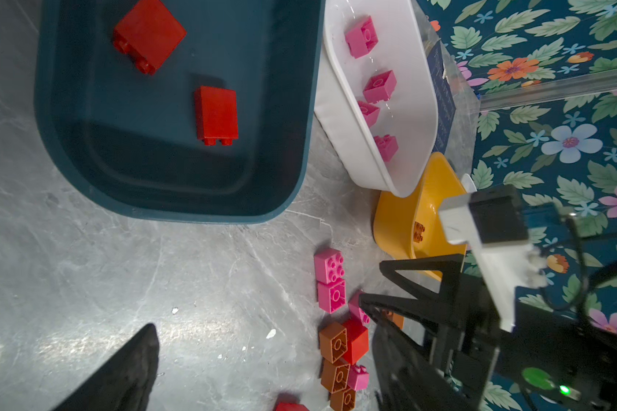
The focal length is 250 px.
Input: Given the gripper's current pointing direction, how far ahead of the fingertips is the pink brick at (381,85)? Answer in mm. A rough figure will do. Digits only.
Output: 293
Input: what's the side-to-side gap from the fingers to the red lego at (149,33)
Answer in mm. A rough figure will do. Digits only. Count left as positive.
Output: 85
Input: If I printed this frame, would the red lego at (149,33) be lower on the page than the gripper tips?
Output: no
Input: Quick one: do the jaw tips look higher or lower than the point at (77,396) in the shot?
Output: higher
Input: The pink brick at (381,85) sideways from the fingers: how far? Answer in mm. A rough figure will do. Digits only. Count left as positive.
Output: -146
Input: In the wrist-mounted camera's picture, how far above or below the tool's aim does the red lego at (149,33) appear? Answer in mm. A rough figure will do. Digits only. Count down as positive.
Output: -105
